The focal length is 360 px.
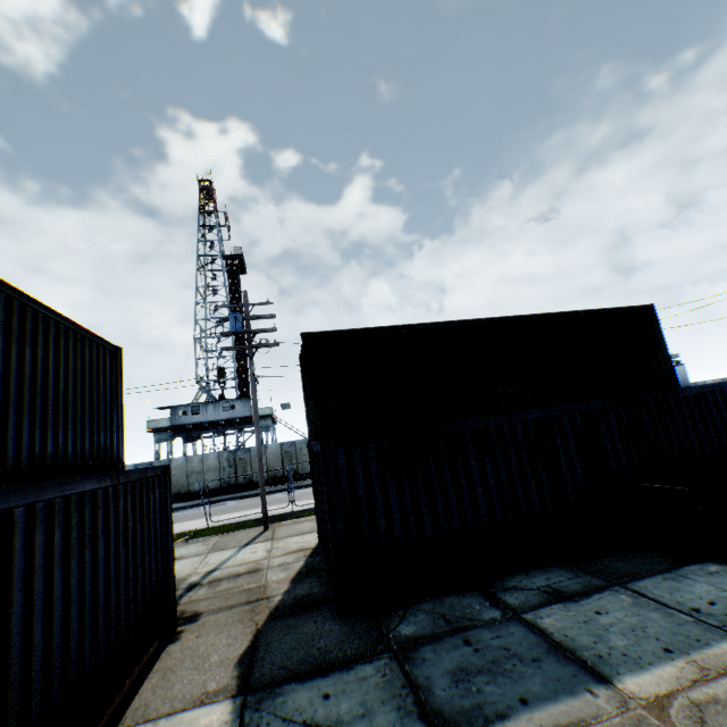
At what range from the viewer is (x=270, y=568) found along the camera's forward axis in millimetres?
9414

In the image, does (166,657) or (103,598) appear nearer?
(103,598)

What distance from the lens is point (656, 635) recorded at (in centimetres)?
461

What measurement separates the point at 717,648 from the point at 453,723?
10.7ft

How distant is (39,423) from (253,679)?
5.09 meters

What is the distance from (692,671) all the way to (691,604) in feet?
5.31

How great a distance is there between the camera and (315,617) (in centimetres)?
643

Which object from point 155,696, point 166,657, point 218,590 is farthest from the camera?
point 218,590

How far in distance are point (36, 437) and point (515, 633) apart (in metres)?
7.79

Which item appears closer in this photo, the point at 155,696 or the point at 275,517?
the point at 155,696

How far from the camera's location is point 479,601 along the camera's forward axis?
241 inches

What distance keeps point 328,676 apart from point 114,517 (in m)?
3.58

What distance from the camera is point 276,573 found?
9.01 meters

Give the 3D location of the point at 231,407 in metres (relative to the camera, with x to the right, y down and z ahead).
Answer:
(-12.21, 4.03, 33.53)

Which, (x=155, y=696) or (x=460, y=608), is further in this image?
(x=460, y=608)

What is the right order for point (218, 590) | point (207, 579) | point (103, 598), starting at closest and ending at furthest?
point (103, 598)
point (218, 590)
point (207, 579)

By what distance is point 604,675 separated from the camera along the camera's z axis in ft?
13.4

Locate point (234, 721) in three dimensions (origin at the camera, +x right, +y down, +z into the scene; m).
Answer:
(-1.49, 4.15, 4.21)

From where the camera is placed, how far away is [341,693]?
14.5 ft

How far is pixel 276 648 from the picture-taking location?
5.63 metres

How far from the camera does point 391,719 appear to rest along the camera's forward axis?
12.8 ft

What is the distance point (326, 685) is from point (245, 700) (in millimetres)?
1015

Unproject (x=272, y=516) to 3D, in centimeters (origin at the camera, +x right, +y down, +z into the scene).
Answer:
(-427, 713, 1697)
